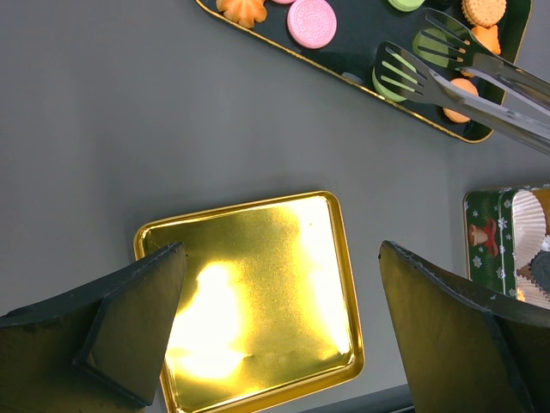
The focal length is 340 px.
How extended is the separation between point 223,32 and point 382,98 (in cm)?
15.2

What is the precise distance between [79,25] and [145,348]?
0.26 m

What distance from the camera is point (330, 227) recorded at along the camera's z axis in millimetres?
309

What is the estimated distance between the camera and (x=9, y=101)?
24.3cm

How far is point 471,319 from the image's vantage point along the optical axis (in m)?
0.08

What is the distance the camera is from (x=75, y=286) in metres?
0.26

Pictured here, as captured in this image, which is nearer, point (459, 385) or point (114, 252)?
point (459, 385)

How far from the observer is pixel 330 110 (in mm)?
308

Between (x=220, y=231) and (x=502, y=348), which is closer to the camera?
(x=502, y=348)

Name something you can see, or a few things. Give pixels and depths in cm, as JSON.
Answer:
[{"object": "gold lid", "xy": [249, 292], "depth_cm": 29.1}]

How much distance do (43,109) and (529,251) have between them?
453 millimetres

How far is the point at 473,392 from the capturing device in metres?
0.08

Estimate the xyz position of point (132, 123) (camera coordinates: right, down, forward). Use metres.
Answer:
(-0.116, -0.066, 0.265)

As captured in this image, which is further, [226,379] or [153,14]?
[226,379]

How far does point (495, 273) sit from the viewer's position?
12.49 inches

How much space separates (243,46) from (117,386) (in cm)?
27.0

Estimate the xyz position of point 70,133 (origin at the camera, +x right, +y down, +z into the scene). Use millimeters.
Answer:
(-160, -56, 254)

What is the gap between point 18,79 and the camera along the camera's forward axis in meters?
0.24
